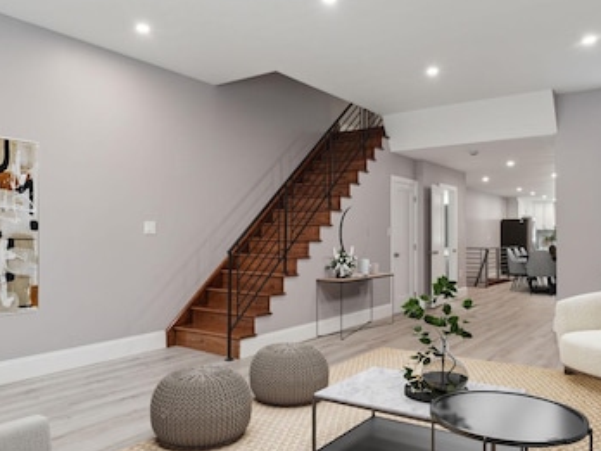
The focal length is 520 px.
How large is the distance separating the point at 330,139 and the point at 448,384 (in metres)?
5.91

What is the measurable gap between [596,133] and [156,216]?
506cm

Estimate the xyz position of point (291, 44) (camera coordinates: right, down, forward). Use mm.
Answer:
(-72, -1662, 4882)

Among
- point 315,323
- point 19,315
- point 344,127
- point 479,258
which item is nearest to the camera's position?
point 19,315

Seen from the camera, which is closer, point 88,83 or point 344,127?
point 88,83

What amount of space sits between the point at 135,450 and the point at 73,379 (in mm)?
1721

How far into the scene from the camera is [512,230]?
15863 mm

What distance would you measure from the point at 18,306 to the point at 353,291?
394cm

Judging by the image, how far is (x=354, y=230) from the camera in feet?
23.0

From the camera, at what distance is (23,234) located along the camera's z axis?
444 centimetres

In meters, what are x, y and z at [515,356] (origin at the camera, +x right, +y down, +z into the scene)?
(2.16, 1.31, 5.04)

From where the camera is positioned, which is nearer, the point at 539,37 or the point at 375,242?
the point at 539,37

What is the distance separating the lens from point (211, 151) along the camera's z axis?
243 inches

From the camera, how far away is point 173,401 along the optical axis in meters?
2.91

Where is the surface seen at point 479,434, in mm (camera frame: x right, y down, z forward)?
(703, 819, 1969)

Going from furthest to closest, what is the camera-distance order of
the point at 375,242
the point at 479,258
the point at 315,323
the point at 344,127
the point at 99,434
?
the point at 479,258
the point at 344,127
the point at 375,242
the point at 315,323
the point at 99,434

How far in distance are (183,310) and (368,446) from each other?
3.36 metres

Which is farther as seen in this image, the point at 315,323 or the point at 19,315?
the point at 315,323

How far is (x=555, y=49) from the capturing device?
15.8ft

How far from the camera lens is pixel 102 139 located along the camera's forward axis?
5045 mm

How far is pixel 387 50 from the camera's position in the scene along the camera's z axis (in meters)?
5.03

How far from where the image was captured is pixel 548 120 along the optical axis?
612 cm

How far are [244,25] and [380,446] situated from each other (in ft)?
11.3
